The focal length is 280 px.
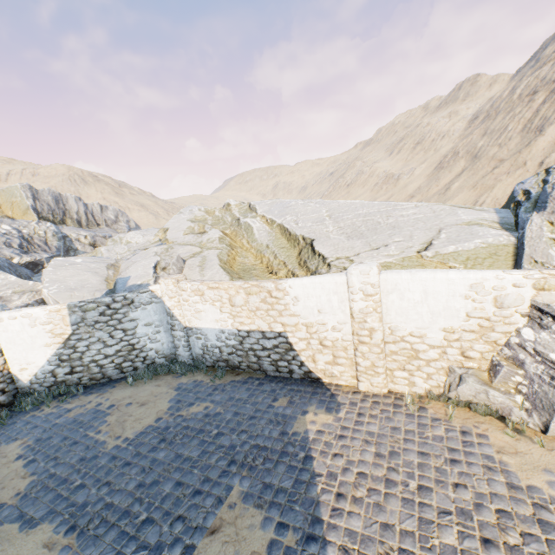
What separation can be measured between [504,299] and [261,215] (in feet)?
38.1

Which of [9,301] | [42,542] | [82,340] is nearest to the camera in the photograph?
[42,542]

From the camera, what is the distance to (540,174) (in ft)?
31.4

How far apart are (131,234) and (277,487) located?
20563 millimetres

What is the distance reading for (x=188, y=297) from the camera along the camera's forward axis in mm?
9219

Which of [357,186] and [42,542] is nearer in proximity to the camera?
[42,542]

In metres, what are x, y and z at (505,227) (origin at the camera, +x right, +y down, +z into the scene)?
(7.17, -1.57, 8.74)

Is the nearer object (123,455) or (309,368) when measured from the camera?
(123,455)

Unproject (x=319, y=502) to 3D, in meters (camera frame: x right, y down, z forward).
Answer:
(0.70, 3.73, 4.59)

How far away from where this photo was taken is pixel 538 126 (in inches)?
1443

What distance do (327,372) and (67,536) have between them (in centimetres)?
602

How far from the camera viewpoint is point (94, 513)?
5004mm

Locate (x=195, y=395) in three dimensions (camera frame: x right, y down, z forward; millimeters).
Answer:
(-2386, 3446, 8078)

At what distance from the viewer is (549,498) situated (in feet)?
13.6

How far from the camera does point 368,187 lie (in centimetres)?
6694

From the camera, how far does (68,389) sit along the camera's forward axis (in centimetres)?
945

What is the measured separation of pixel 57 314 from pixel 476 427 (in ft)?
39.0

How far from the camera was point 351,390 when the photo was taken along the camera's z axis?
23.8ft

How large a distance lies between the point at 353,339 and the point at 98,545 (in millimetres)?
6073

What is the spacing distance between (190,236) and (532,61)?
90.4m

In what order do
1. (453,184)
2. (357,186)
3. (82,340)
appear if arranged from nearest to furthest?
1. (82,340)
2. (453,184)
3. (357,186)

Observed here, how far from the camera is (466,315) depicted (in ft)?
19.2

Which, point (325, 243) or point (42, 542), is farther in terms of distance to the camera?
point (325, 243)
